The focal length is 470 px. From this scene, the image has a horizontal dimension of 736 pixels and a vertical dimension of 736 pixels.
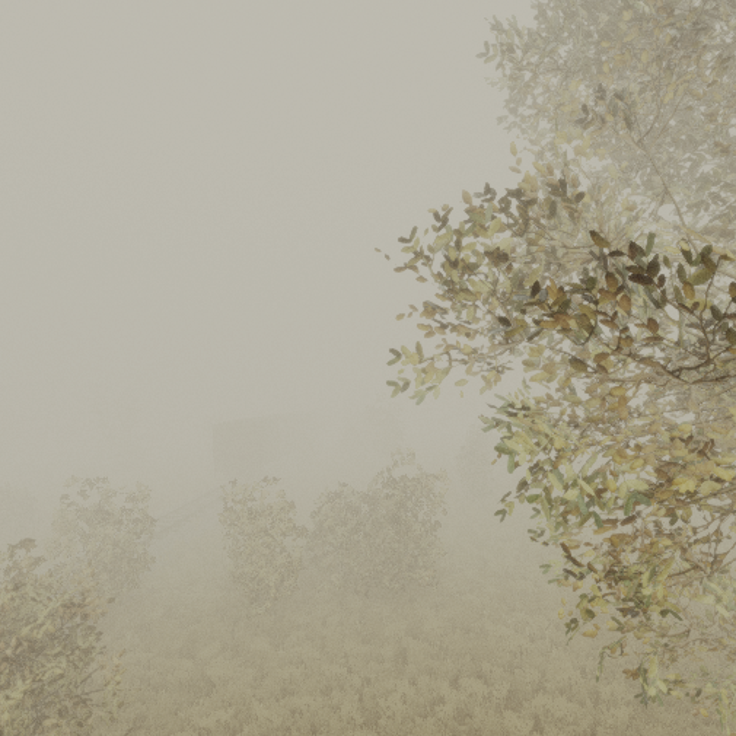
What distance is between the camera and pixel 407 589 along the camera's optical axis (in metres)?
15.7

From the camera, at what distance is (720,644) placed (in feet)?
18.9

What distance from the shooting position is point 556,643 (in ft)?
40.2

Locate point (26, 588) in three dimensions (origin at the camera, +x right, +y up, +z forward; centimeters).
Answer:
(-656, -424, 878)

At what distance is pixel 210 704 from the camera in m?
9.77

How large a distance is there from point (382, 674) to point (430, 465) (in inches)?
1178

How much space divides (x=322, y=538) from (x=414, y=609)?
389 centimetres

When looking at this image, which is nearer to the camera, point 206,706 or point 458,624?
point 206,706

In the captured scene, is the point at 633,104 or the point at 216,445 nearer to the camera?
the point at 633,104

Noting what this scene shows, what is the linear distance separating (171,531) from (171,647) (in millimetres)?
12020

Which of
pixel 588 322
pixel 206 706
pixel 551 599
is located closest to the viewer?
pixel 588 322

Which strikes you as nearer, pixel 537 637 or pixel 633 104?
pixel 633 104

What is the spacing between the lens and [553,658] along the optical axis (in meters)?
11.0

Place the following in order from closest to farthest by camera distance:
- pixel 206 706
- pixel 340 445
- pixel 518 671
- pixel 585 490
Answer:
1. pixel 585 490
2. pixel 206 706
3. pixel 518 671
4. pixel 340 445

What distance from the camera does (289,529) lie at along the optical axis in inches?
593

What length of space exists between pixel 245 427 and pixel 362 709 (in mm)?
28530

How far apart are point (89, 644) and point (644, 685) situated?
9.00 meters

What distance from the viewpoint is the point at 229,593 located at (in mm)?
16422

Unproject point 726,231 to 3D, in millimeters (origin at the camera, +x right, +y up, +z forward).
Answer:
(4464, 1699, 5930)

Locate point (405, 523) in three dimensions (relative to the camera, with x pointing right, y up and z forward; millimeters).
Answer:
(1146, -4830, 14365)
